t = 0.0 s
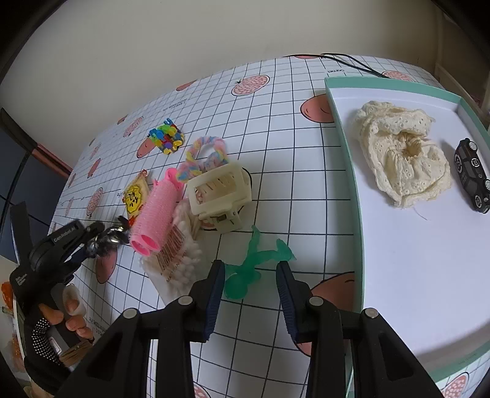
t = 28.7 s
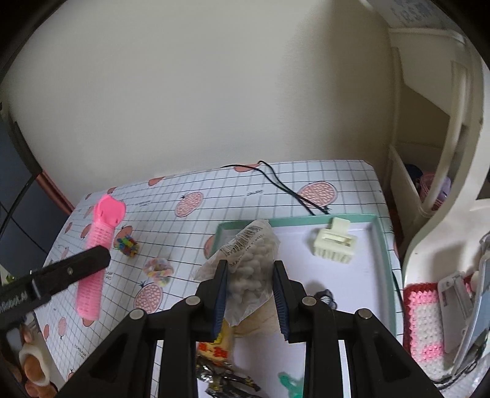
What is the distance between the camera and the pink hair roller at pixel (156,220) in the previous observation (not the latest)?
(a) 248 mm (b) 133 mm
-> b
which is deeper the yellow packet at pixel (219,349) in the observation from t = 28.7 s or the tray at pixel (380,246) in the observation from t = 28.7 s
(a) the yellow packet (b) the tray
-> b
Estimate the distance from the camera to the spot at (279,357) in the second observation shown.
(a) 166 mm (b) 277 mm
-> a
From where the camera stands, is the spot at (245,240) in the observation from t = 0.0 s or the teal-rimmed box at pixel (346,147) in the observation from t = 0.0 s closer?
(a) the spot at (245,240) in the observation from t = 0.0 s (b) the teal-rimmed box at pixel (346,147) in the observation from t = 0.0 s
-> b
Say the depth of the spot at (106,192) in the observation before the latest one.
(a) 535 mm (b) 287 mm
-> b
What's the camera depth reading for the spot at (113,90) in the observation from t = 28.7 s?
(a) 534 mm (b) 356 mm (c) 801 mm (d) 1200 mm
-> b
